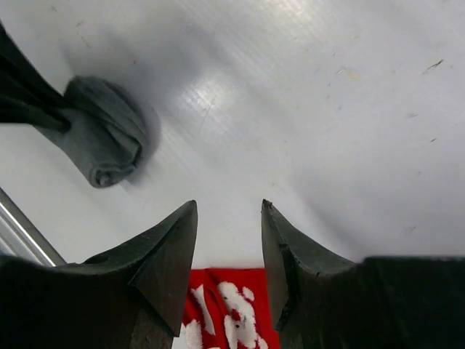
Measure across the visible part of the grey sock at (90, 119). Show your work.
Real size ≈ 8.3 cm
Opposite edges: (65, 93), (135, 166)
Size in the image = √((135 − 65)² + (166 − 93)²) = 101 px
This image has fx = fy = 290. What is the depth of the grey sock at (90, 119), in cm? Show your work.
Distance = focal length × real size ÷ size in the image = 290 × 8.3 ÷ 101 = 23.8 cm
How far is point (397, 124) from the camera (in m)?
0.18
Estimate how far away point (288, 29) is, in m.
0.19
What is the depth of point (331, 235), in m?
0.21
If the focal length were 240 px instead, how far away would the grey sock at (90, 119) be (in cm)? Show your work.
Distance = focal length × real size ÷ size in the image = 240 × 8.3 ÷ 101 = 19.7 cm
